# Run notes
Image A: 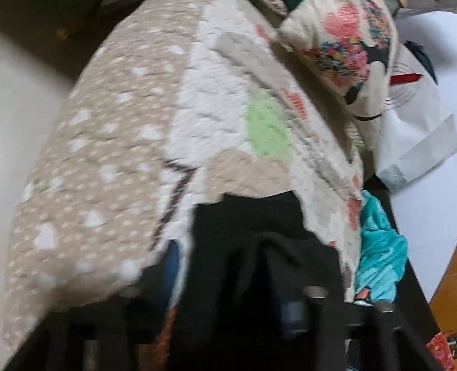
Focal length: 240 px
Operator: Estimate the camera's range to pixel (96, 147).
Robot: about 0.138 m
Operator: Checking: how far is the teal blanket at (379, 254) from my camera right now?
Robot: about 0.501 m
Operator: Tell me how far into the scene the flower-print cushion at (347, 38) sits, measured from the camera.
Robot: about 0.286 m
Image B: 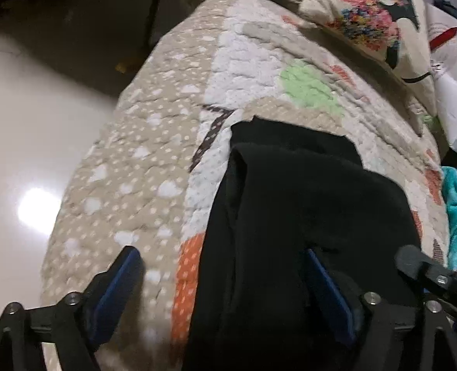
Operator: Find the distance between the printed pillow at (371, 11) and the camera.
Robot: about 0.256 m
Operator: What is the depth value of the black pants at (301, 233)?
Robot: about 0.115 m
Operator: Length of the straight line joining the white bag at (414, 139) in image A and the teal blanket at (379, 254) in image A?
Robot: about 0.352 m
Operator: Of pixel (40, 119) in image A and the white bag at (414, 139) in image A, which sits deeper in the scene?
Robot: the white bag at (414, 139) in image A
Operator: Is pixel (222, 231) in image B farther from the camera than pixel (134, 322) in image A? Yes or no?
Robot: yes
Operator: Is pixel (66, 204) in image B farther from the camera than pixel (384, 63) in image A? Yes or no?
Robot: no
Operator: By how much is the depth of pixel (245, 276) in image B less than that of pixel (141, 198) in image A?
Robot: 0.041 m
